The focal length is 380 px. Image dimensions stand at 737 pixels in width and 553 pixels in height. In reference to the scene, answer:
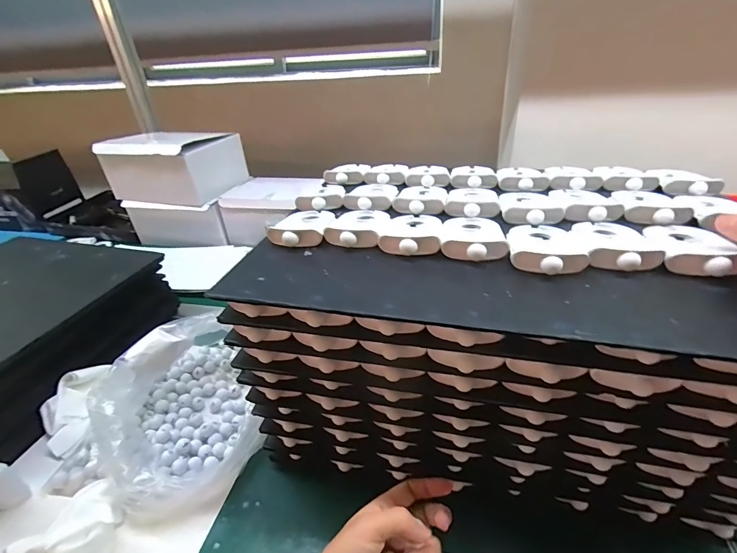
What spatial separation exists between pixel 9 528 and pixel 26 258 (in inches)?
15.71

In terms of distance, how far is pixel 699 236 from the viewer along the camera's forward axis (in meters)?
0.331

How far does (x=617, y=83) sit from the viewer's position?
1191 mm

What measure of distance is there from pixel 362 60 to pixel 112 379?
1547 mm

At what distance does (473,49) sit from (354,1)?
0.470m

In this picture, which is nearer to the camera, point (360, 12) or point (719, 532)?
point (719, 532)

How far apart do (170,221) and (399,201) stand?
759mm

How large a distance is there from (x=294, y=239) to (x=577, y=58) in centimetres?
126.1

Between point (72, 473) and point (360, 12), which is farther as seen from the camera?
point (360, 12)

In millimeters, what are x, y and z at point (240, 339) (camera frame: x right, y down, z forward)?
(-118, 58, 350)

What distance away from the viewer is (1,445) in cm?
43.1

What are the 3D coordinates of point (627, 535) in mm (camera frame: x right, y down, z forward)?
(258, 258, 378)

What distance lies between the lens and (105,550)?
34.4 centimetres

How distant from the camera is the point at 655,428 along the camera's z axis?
29.9 cm

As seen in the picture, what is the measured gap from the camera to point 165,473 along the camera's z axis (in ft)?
1.339

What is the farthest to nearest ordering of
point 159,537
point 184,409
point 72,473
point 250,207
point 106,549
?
point 250,207 → point 184,409 → point 72,473 → point 159,537 → point 106,549

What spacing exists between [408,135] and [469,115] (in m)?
0.268

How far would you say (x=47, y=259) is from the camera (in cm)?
62.0

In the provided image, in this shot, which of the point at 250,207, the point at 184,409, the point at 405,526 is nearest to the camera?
the point at 405,526

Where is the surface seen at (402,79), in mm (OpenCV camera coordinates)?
(140, -808, 1557)

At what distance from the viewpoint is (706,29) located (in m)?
1.032

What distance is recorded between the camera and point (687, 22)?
104.4 centimetres

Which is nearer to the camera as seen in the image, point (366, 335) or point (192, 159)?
point (366, 335)
